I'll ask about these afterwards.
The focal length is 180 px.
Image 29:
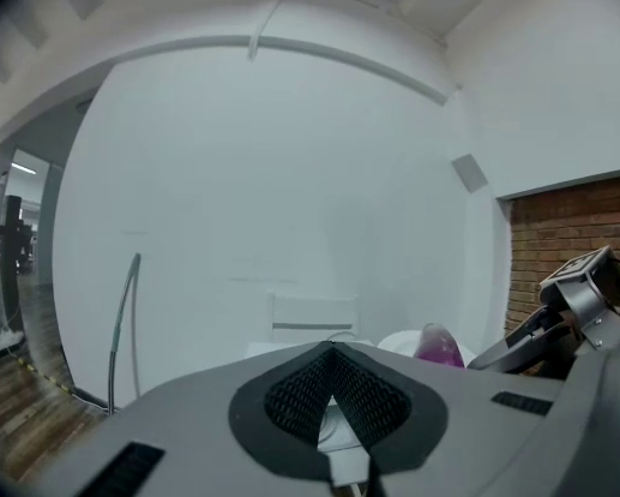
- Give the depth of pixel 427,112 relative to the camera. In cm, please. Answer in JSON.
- {"result_cm": 81.6}
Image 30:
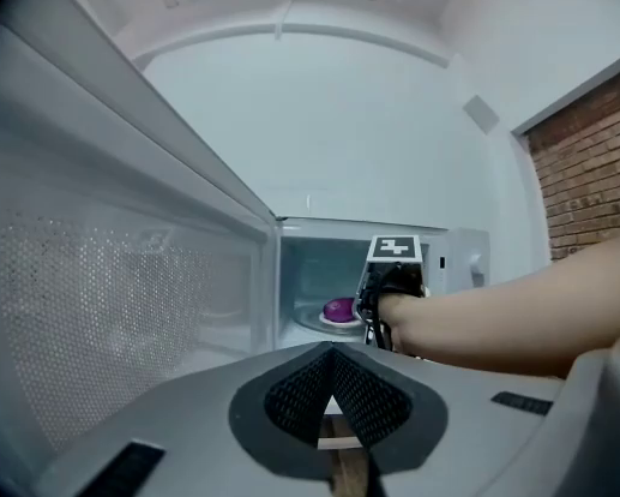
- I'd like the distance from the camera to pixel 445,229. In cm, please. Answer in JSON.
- {"result_cm": 30.4}
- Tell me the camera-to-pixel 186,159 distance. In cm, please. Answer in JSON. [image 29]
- {"result_cm": 62.3}
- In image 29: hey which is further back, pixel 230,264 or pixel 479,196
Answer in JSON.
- {"result": "pixel 479,196"}
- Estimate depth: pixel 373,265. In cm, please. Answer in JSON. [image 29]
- {"result_cm": 72.7}
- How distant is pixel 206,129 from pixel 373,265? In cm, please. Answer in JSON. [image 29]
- {"result_cm": 90.9}
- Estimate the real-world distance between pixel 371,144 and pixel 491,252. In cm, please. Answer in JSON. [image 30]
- {"result_cm": 79.3}
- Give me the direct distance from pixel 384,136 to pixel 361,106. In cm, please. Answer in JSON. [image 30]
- {"result_cm": 19.5}
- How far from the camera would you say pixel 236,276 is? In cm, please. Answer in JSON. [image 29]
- {"result_cm": 65.1}
